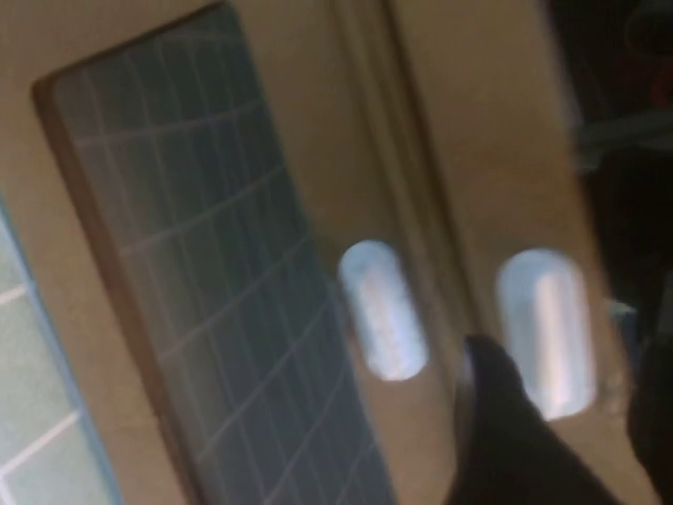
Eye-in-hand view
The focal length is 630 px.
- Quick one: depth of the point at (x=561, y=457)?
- 3.0 inches.
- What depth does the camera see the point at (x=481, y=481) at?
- 2.7 inches.
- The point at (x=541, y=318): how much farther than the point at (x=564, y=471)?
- 2.7 inches.
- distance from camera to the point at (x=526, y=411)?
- 3.4 inches.
